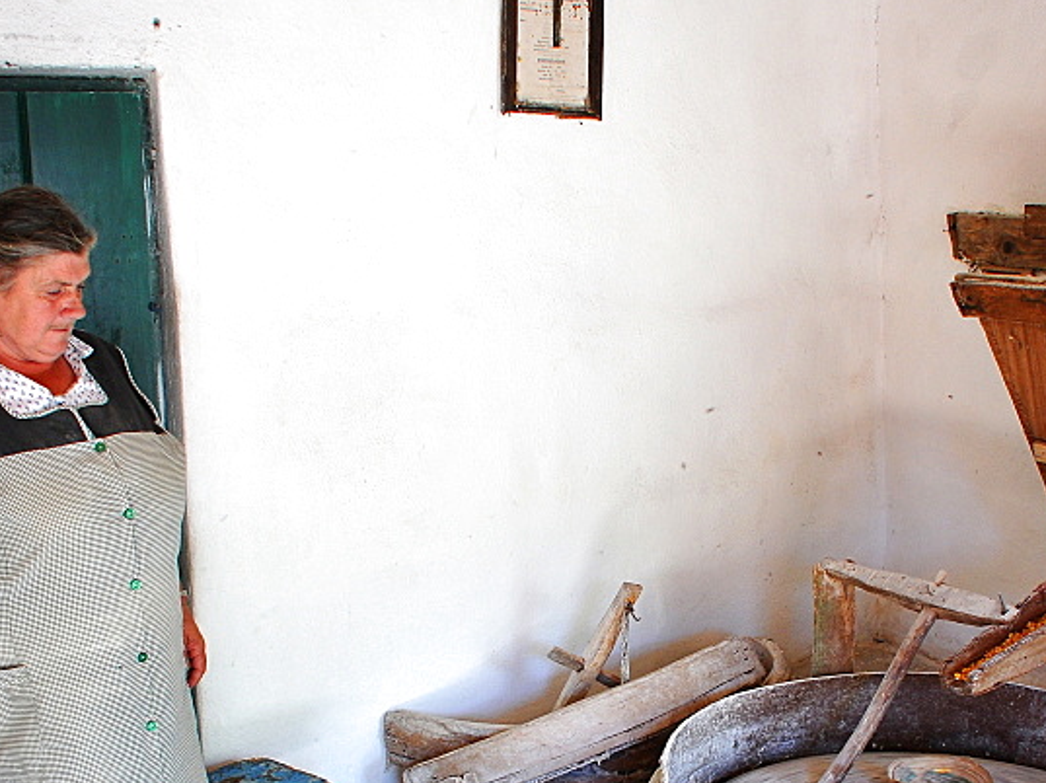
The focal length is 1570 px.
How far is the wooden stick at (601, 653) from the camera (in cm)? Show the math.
Edge pixels: (639, 584), (554, 708)
Actual size ≈ 37.1 cm
Size in pixels = √((639 − 554)² + (708 − 584)²) = 150 px
Depth = focal length × actual size / size in pixels = 1570 × 37.1 / 150 = 388.3 cm
